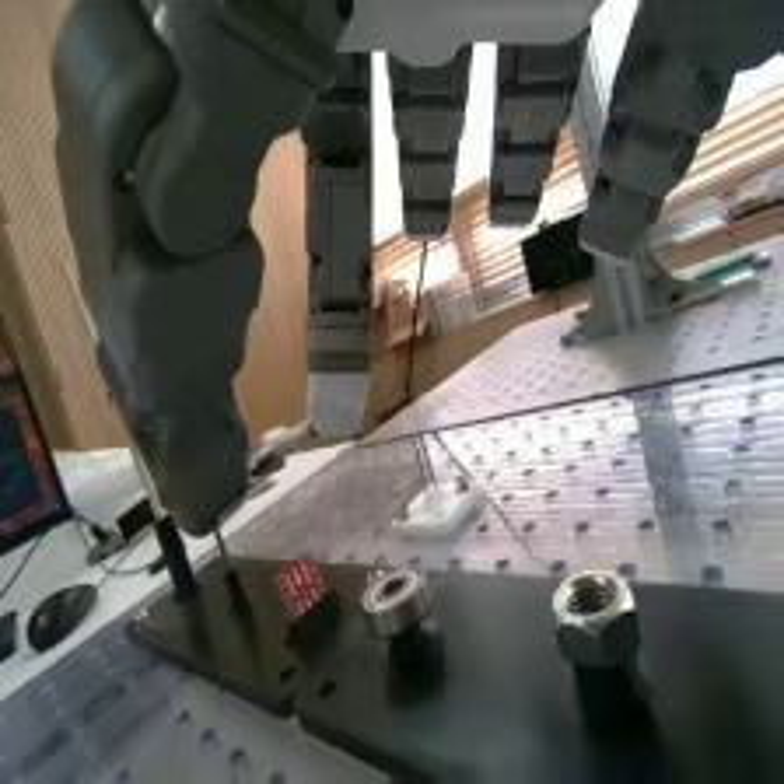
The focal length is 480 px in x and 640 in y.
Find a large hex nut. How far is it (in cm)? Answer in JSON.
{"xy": [593, 610], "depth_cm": 12.0}
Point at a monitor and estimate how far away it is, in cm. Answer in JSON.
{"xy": [33, 498], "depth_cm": 81.9}
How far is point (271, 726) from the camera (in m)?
0.171
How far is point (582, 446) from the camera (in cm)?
26.9
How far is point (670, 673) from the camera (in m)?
0.114
